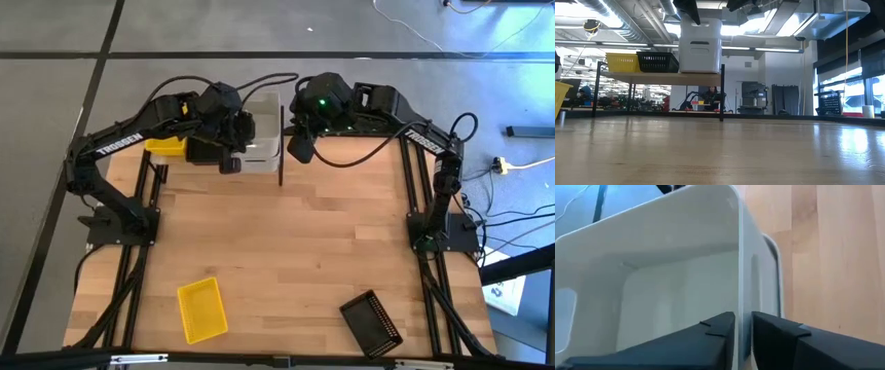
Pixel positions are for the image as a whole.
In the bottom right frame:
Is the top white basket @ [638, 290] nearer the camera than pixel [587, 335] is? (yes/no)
No.
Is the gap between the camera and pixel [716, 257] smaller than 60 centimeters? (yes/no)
Yes.
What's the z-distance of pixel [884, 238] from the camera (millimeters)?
Roughly 389 millimeters.
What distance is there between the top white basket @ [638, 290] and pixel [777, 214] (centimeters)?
Roughly 32.6 centimeters.
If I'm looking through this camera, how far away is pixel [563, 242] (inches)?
Roughly 8.9 inches.
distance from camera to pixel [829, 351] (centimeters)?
Roughly 5.2 centimeters.
